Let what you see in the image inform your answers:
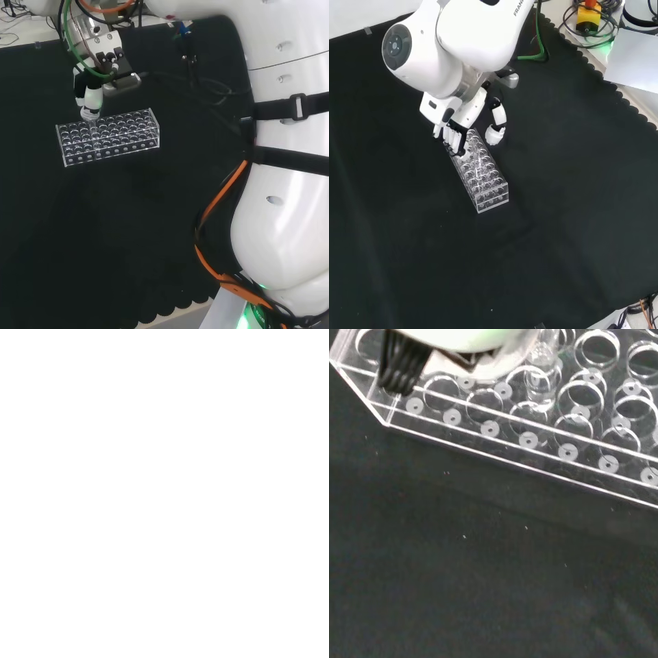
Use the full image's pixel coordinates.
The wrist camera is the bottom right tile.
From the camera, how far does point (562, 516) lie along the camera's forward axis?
24.8 cm

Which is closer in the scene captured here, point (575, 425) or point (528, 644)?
point (528, 644)

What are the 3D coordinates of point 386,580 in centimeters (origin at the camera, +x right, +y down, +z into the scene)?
(-5.9, 4.9, 24.6)

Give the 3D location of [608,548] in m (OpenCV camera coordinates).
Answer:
(0.063, 0.030, 0.241)

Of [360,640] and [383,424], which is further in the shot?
[383,424]

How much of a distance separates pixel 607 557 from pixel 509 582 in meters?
0.06

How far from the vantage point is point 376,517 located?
0.838 ft

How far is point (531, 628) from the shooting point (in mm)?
235

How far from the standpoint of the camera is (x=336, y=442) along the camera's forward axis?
269 mm

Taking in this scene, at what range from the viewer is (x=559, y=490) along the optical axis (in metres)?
0.25

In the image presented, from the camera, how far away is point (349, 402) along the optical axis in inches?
10.79

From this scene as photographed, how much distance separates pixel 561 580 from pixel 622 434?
92 mm

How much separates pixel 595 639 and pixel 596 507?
0.234 ft

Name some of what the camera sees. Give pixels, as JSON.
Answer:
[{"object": "clear test tube", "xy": [542, 371]}]

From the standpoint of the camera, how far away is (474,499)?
254 millimetres

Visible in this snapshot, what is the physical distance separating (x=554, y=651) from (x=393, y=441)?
15.1cm

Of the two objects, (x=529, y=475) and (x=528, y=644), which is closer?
(x=528, y=644)

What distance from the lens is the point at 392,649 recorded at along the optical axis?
23.8cm
